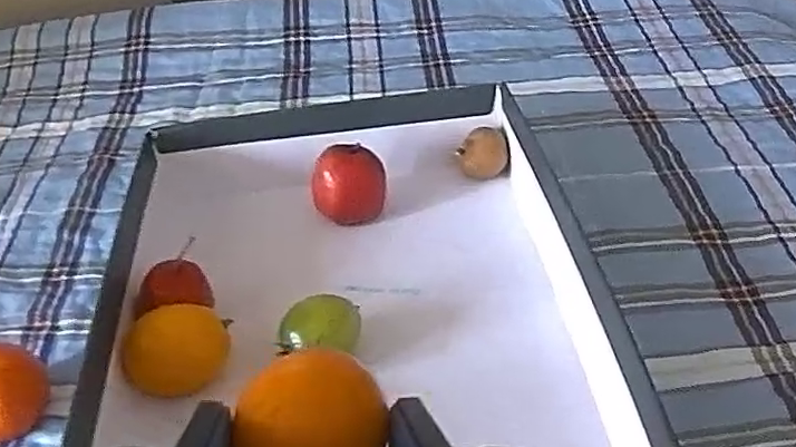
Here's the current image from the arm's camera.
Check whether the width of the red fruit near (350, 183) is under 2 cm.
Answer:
No
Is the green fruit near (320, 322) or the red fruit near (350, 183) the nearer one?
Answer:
The green fruit
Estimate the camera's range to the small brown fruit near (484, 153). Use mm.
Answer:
About 375 mm
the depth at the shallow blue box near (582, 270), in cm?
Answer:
About 28 cm
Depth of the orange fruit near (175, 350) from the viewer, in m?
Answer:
About 0.29 m
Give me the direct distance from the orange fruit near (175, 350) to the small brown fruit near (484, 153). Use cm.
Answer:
About 17 cm
